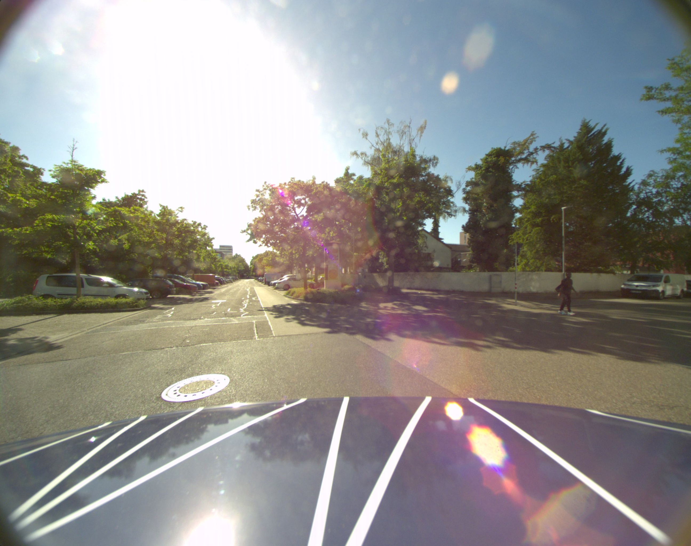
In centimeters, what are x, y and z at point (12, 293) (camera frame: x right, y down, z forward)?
(-2126, 117, 1544)

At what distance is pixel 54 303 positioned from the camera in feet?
33.2

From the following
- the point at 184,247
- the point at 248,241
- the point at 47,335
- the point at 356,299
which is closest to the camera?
the point at 47,335

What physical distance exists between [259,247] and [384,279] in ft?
42.7

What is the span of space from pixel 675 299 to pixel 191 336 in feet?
105

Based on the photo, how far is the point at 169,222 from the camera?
65.2 ft

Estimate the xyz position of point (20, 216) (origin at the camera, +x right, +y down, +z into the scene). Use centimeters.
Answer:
(-1955, -355, 1454)

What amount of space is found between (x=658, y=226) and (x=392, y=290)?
28.0 meters

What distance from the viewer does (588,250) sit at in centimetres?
2202

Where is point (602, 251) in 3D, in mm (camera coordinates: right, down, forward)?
(23644, -2195, 22407)

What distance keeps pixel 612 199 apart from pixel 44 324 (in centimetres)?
3723

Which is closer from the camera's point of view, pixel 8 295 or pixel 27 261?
pixel 8 295

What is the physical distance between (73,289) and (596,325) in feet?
70.8

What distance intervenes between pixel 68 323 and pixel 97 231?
5.72 metres

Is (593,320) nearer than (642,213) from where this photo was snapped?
Yes

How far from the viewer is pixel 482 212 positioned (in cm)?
1811

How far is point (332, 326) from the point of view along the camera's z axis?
310 inches

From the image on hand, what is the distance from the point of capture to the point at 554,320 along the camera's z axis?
9271 millimetres

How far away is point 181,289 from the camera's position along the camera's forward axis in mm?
21880

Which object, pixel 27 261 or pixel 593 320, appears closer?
pixel 593 320

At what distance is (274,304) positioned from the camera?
553 inches

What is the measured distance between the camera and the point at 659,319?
962 centimetres

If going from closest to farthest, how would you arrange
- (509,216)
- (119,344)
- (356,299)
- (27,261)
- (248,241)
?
(119,344), (356,299), (248,241), (509,216), (27,261)
